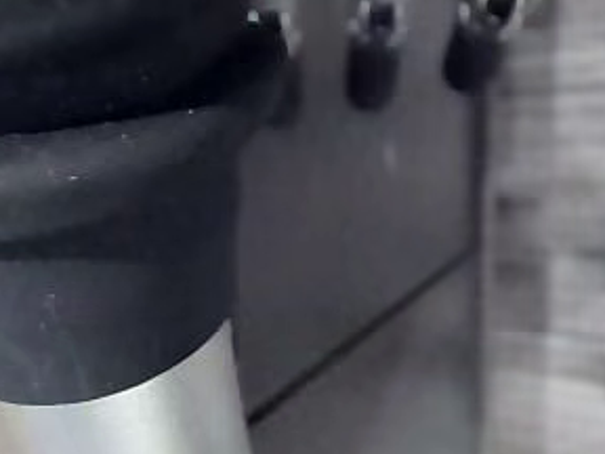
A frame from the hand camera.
Need the farther of the spot at pixel column 536, row 234 and the spot at pixel column 59, row 183 from the camera. Farther: the spot at pixel column 536, row 234
Need the farther of the spot at pixel column 555, row 387 and the spot at pixel column 43, row 301 from the camera. Farther: the spot at pixel column 555, row 387
Need the farther of the spot at pixel column 471, row 66 and the spot at pixel column 587, row 358 from the camera. Farther: the spot at pixel column 587, row 358
I need the actual distance from the spot at pixel column 536, row 234 to the spot at pixel column 471, row 66, not the on-screen one. Roughly 52.0 cm.
camera to the spot at pixel column 40, row 232 distance pls I'd say 6.3 cm.
How long would a straight line from the spot at pixel column 43, row 301 to the spot at pixel column 555, row 387 be? 70.1 cm
Not the pixel distance, the real one: how far is the spot at pixel column 59, row 183 from the spot at pixel column 40, row 232? Somewhere around 0.5 cm.
